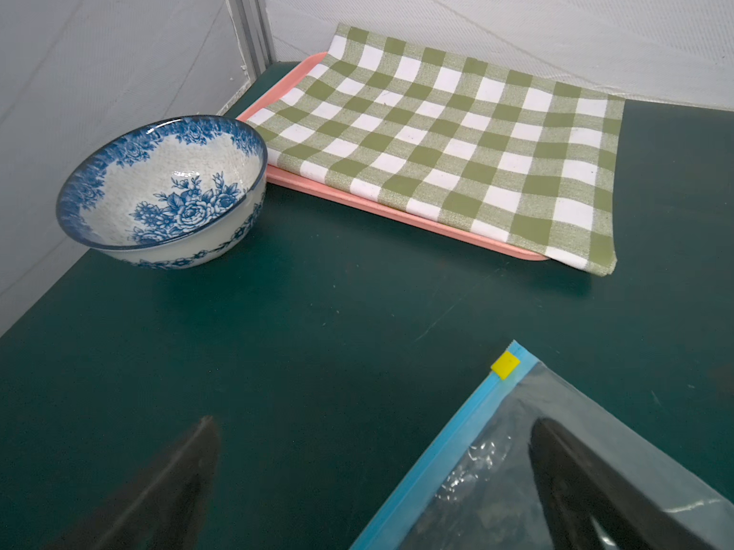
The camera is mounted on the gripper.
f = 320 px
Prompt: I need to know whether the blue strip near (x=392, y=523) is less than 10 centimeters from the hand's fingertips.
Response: yes

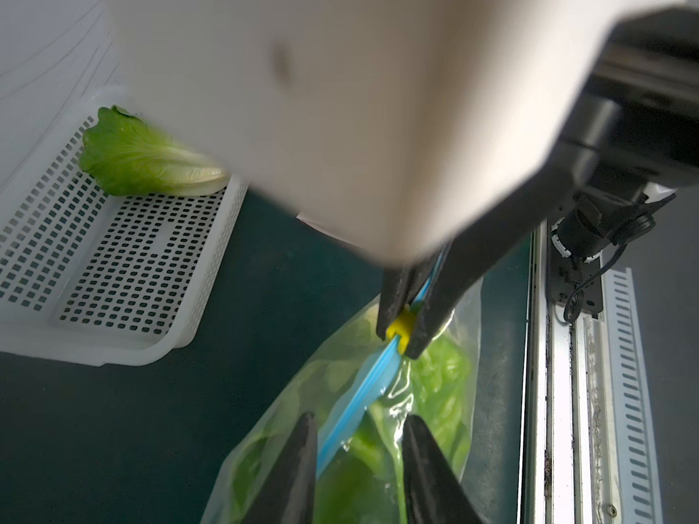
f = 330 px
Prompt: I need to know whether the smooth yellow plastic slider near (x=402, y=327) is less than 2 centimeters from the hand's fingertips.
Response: no

